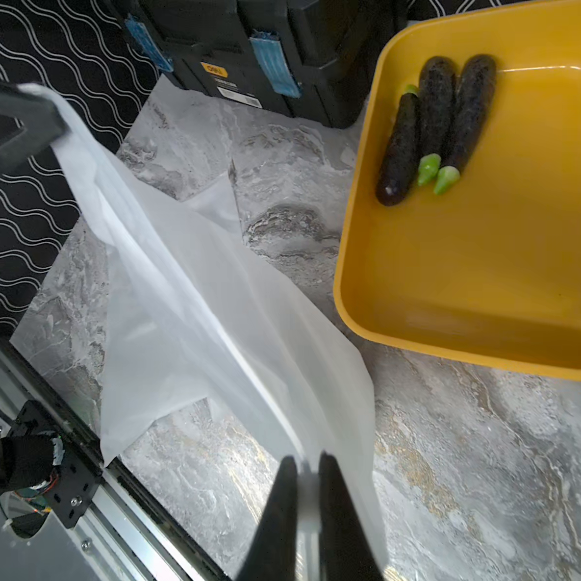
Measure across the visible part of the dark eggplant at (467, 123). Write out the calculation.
Real size ~ 14.1 cm
Edge pixels: (453, 184), (484, 55)
Size in pixels = sqrt((484 - 453)**2 + (184 - 55)**2) = 133 px
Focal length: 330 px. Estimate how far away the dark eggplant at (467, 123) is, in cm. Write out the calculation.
Depth = focal length * real size / size in pixels = 330 * 14.1 / 133 = 35.0 cm
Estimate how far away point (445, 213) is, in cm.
38.5
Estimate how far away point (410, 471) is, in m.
0.326
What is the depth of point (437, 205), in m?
0.391
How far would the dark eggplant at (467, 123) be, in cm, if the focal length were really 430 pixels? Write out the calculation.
Depth = focal length * real size / size in pixels = 430 * 14.1 / 133 = 45.6 cm
